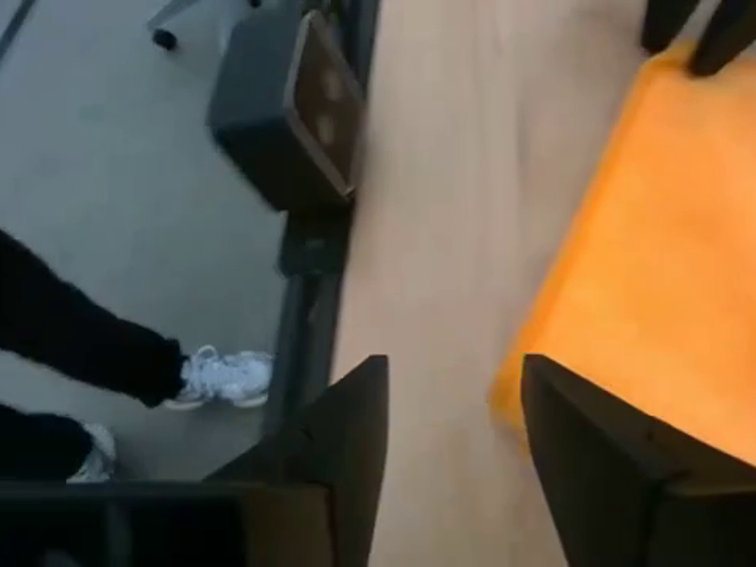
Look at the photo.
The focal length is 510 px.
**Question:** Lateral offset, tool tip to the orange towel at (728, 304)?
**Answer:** 74 mm to the right, approximately.

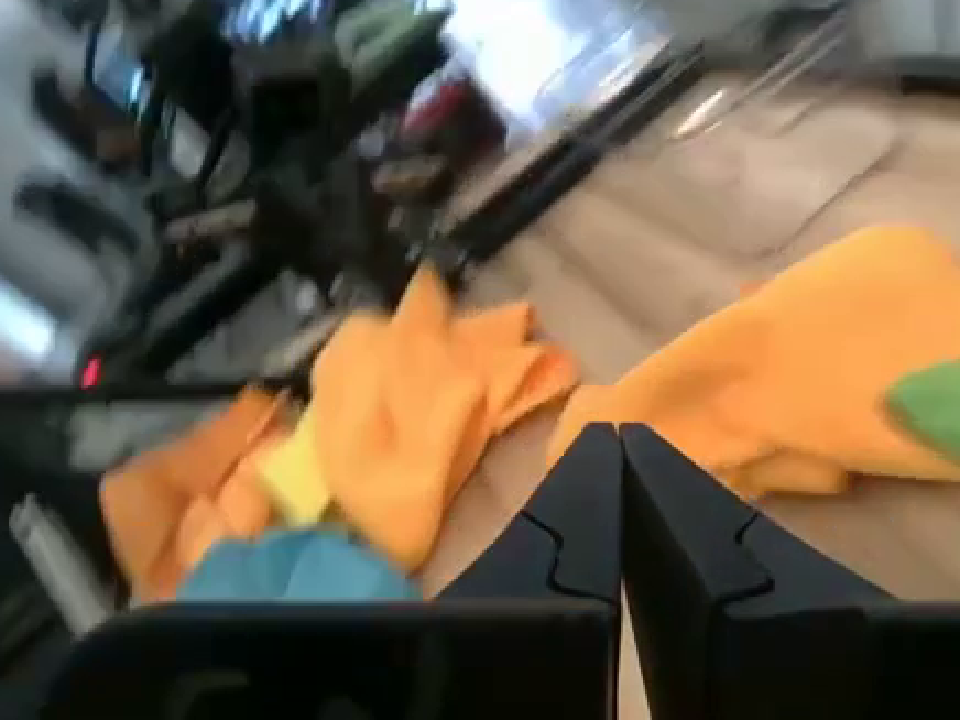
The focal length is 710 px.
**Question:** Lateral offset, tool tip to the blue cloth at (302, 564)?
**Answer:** 165 mm to the left, approximately.

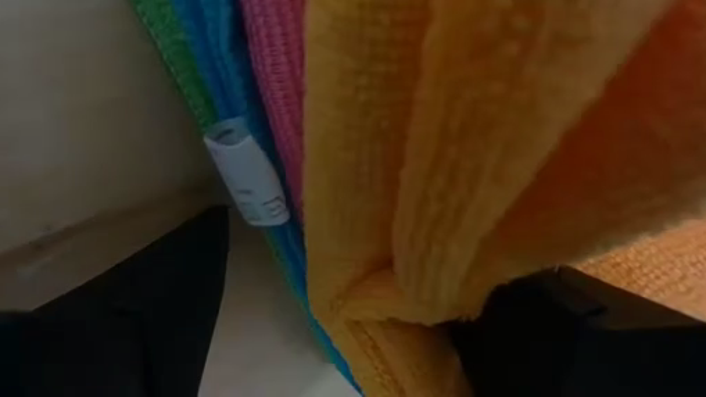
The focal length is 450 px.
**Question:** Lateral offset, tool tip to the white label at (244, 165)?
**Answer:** 19 mm to the left, approximately.

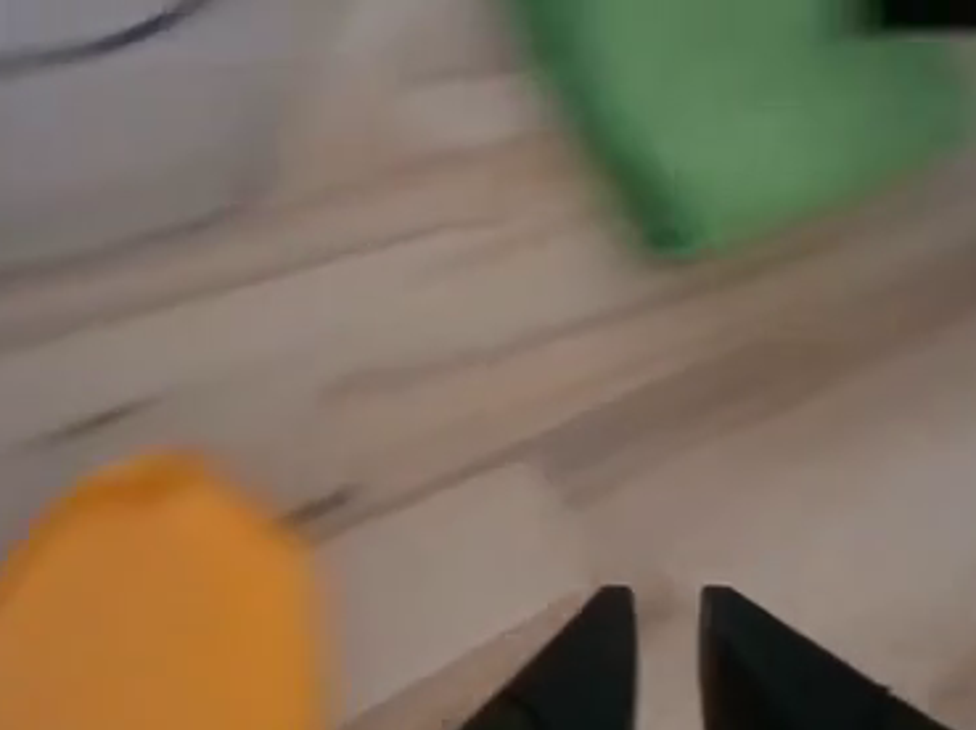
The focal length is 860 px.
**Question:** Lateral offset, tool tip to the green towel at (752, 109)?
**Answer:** 45 mm to the right, approximately.

